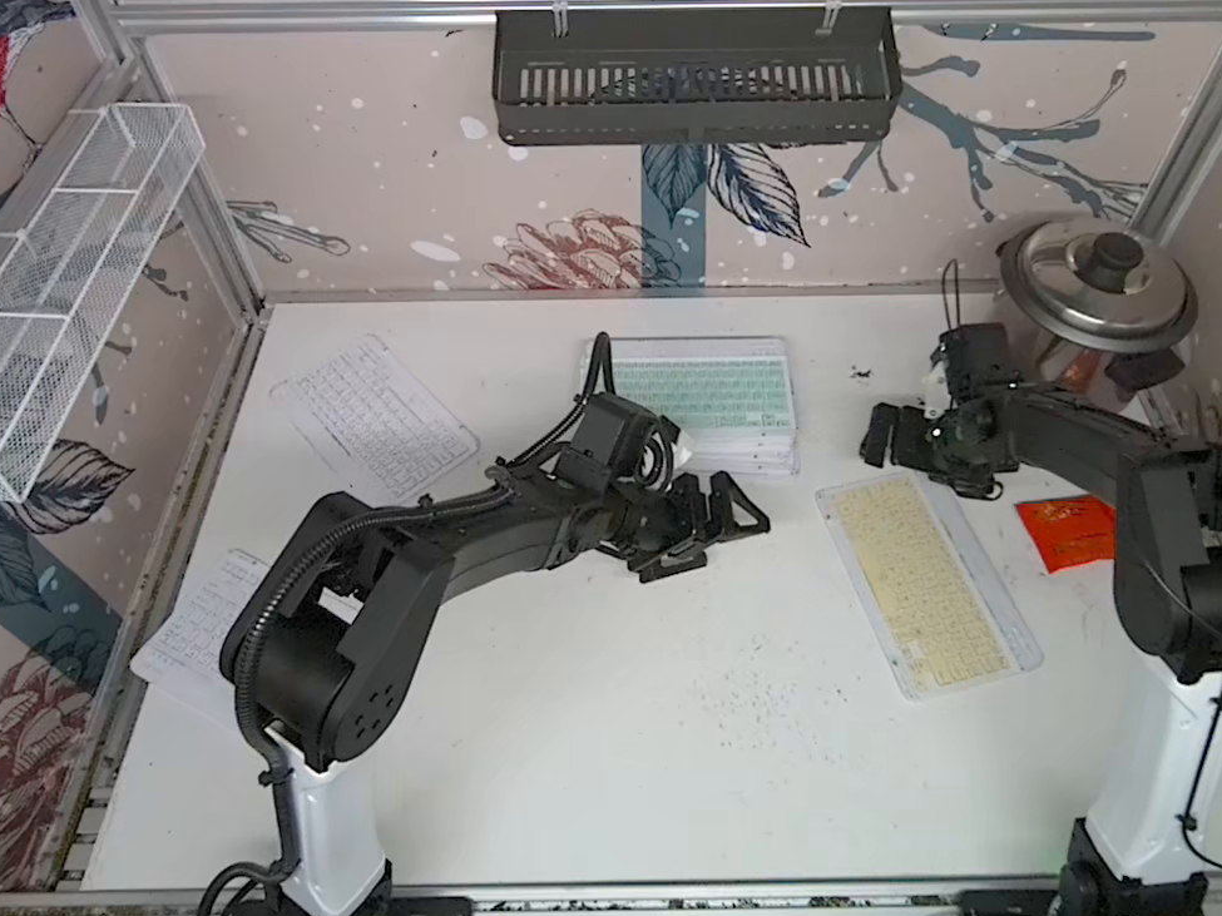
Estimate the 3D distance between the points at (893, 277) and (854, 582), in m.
0.485
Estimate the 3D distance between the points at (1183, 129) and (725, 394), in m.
0.620
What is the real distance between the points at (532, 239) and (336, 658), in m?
0.794
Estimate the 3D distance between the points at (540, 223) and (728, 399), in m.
0.348
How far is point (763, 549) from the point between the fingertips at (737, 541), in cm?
9.1
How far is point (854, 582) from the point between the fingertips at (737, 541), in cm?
15.3
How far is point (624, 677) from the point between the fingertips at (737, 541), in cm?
17.4
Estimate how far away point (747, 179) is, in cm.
115.9
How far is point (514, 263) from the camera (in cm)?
124.8
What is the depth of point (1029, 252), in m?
1.014
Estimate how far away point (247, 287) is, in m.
1.241
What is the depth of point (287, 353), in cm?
118.2
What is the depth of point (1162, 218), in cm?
114.3
